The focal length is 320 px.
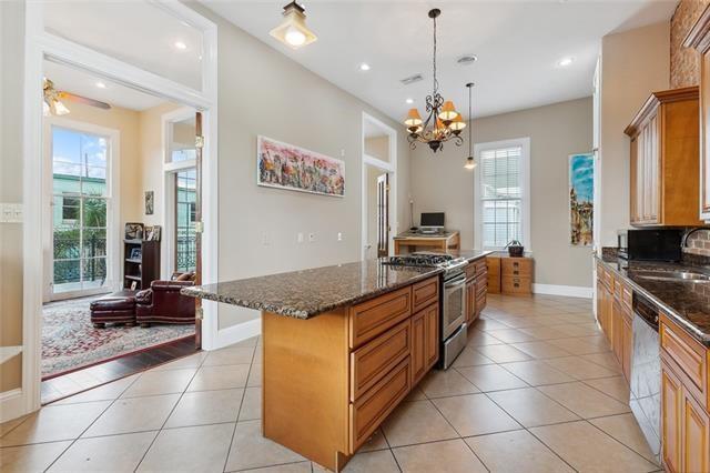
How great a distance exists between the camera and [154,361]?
289 centimetres

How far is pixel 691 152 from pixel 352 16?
127 inches

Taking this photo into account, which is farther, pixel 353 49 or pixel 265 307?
pixel 353 49

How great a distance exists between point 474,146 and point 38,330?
6.81 meters

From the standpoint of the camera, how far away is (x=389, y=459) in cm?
168

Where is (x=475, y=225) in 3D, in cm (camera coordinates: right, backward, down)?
(247, -657, -22)

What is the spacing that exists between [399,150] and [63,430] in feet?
21.0

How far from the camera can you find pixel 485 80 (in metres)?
4.79

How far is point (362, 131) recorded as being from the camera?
5.57m

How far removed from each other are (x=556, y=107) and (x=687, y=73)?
295 centimetres

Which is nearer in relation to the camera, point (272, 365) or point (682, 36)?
point (272, 365)

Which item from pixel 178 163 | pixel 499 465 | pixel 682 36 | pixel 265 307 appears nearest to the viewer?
pixel 265 307

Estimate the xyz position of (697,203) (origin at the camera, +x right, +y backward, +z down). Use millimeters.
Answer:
(2675, -2508, -256)

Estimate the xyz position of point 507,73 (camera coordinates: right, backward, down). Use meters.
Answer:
(2.18, -4.59, -2.32)

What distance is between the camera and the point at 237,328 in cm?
343

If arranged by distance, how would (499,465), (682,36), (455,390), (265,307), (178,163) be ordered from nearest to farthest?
(265,307), (499,465), (455,390), (682,36), (178,163)

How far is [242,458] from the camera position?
5.51ft

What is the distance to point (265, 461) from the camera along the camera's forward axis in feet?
5.44

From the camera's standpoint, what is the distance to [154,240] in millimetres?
5785

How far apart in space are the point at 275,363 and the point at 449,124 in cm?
277

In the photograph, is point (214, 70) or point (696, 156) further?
point (214, 70)

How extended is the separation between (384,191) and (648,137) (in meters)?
4.34

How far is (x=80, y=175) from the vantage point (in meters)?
5.79
